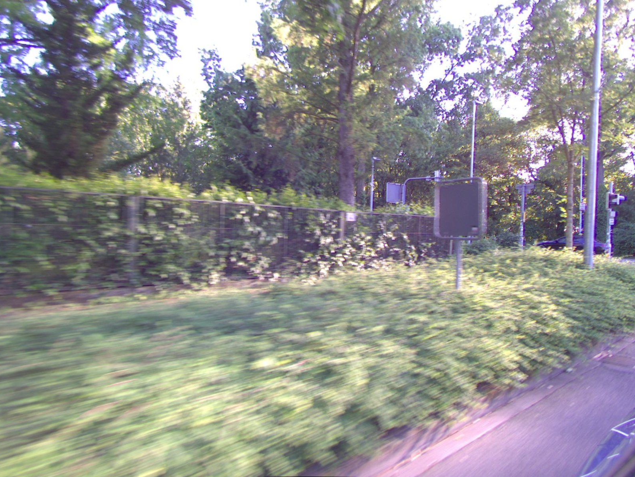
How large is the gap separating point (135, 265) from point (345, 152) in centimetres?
749

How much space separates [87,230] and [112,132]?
2521mm

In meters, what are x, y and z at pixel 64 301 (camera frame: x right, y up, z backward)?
(-3.96, -0.95, -6.08)

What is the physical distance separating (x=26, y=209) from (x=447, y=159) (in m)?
44.6

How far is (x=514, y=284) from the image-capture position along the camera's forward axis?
511 cm

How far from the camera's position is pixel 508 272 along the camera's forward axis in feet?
21.9

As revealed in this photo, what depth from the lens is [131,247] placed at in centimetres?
672

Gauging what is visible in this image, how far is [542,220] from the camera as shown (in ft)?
139

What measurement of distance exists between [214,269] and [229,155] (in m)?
12.1

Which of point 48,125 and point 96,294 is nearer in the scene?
point 96,294

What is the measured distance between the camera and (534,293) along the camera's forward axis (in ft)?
17.0

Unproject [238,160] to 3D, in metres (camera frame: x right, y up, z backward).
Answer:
(-3.79, 3.58, -18.79)

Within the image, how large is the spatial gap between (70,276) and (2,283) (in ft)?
2.81

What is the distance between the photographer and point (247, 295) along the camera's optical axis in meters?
7.73

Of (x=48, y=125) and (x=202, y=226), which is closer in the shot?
(x=202, y=226)

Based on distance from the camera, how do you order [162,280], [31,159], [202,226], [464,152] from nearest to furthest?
[162,280], [202,226], [31,159], [464,152]

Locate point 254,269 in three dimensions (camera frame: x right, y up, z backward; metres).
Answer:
(-1.35, -0.63, -8.36)

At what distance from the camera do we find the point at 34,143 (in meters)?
7.89

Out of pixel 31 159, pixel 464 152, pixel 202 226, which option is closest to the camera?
pixel 202 226

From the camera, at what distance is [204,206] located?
7.94 m

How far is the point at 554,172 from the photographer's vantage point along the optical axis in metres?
43.1

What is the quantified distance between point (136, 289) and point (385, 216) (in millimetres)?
6697

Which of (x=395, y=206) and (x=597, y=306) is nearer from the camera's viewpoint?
(x=597, y=306)
